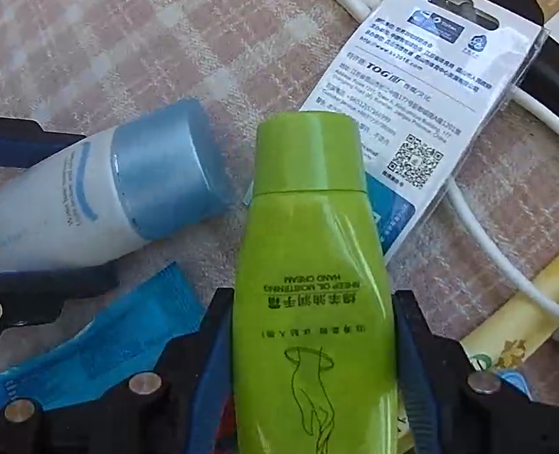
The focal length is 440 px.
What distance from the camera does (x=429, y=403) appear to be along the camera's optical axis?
0.253 feet

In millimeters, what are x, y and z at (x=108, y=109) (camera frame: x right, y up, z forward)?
(-75, 49, 176)

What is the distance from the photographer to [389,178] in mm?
130

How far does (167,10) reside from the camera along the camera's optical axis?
18.0 cm

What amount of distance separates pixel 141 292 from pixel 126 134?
5.7cm

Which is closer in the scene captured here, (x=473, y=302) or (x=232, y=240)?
(x=473, y=302)

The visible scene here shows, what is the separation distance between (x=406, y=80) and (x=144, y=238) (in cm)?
9.8

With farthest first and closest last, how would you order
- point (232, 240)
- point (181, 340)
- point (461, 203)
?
point (232, 240) → point (461, 203) → point (181, 340)

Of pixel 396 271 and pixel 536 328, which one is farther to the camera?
pixel 396 271

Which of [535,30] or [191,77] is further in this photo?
[191,77]

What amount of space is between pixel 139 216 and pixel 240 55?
0.261 feet

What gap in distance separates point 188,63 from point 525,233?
147 mm

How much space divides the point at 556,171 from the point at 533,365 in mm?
68

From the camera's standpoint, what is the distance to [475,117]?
120mm

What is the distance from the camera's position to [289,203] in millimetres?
102

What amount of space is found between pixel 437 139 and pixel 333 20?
7.3 cm

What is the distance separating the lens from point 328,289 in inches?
4.02

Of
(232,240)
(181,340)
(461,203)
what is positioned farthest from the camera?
(232,240)

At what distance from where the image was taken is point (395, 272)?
0.458 ft

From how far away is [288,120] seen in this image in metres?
0.10

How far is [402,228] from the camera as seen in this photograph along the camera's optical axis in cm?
12.7

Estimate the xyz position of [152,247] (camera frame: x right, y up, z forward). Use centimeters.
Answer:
(-4.8, -0.8, 16.0)

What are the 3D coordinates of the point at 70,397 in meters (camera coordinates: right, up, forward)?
(-0.084, -0.069, 0.151)
